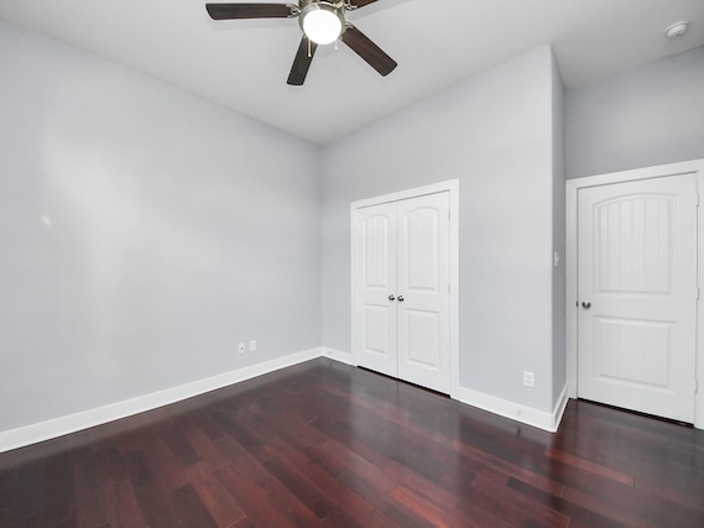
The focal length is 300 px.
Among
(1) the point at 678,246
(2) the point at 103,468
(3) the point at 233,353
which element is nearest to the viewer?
(2) the point at 103,468

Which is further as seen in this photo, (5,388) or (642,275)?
(642,275)

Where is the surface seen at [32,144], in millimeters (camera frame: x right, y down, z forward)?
(-2292, -860, 2104)

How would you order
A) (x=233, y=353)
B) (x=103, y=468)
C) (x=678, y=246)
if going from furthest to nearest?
(x=233, y=353) → (x=678, y=246) → (x=103, y=468)

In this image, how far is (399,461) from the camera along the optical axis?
192 cm

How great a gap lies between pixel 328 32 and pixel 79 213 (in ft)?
7.48

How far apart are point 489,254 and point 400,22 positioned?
1.88m

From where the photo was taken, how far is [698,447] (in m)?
2.06

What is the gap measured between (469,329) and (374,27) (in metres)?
2.53

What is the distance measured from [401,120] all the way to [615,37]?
1.73 m

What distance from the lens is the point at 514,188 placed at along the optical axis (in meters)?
2.46

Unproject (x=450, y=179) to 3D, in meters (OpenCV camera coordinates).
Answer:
(0.94, -0.80, 2.85)

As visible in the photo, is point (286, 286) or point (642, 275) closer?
point (642, 275)

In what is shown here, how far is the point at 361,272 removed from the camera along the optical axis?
3.68 m

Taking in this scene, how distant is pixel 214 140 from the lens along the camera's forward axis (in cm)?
307

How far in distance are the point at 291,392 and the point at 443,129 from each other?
9.74ft

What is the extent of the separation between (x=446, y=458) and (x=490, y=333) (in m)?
1.09

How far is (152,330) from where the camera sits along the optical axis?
2.64 meters

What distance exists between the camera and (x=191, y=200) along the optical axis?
114 inches

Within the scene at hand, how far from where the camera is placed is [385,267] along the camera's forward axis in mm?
3446

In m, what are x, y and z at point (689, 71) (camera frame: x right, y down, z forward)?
(2.60, -1.49, 2.34)

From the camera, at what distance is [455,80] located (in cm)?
276
